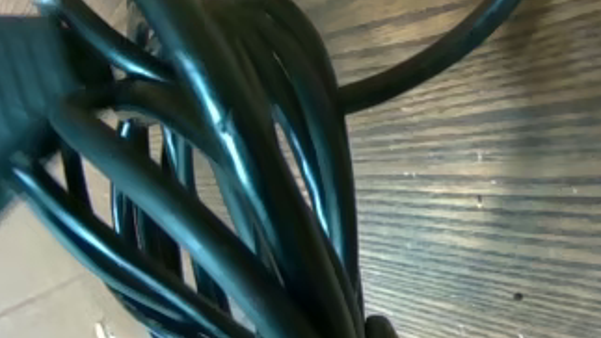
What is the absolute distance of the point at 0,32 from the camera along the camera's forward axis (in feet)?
0.359

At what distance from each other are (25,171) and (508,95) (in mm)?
93

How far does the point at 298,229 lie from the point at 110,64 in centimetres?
5.7

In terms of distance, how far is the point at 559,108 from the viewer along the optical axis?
0.362 feet

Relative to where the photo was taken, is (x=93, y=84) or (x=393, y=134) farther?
(x=393, y=134)

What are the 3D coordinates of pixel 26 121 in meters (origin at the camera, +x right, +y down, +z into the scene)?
(-0.047, -0.008, 0.109)

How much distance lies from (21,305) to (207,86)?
866 millimetres

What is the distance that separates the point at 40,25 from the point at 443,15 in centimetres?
7.8

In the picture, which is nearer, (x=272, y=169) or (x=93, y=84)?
(x=272, y=169)

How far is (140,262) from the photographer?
0.115 metres

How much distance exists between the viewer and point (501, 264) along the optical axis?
0.144 metres

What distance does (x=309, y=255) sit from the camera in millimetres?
75

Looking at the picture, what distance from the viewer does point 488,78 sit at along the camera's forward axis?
0.121m

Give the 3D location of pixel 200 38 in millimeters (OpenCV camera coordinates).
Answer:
(-12, -16, 76)

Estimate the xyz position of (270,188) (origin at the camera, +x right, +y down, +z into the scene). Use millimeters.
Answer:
(-3, 2, 74)

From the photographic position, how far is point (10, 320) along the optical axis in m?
0.836

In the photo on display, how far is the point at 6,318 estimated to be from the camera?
83.3 cm

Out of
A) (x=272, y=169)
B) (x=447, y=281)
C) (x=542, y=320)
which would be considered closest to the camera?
(x=272, y=169)

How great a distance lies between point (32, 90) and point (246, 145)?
54 mm

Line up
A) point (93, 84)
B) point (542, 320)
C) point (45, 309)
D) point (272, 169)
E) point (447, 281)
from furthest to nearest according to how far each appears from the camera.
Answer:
1. point (45, 309)
2. point (447, 281)
3. point (542, 320)
4. point (93, 84)
5. point (272, 169)

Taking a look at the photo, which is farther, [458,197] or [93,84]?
[458,197]

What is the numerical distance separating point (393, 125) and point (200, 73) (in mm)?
87

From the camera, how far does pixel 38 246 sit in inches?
33.42
